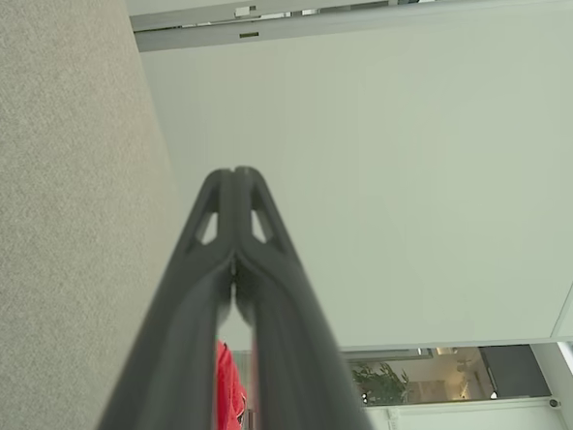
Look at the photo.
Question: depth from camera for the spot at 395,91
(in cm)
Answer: That's 94.4 centimeters.

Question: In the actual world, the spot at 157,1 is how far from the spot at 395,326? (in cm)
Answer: It comes to 114.5 centimeters.

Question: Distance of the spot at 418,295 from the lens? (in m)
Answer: I'd say 1.410 meters.

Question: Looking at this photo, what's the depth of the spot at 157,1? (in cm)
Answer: Estimated at 77.6 centimeters.

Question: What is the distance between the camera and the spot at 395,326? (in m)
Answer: Depth: 1.506 meters.

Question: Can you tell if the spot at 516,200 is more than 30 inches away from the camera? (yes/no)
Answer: Yes.

